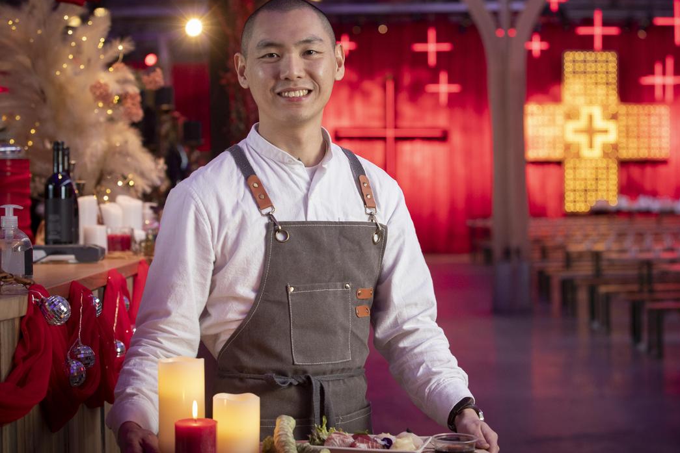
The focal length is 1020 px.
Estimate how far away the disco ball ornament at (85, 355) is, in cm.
227.3
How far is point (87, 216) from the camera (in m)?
3.41
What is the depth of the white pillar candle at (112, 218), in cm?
352.9
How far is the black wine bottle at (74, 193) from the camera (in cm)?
319.5
